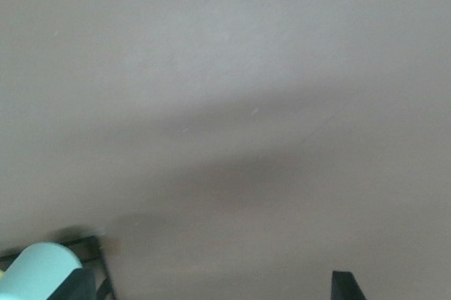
Input: Should you shift left or right to be lined up with the light blue cup at (x=44, y=264)? Tell me briefly.
Output: Left, no doubt.
Input: Give the along-axis distance from the fingertip plane to the light blue cup at (x=44, y=264). Tell me briefly.
Output: 24.4 cm from the fingertips.
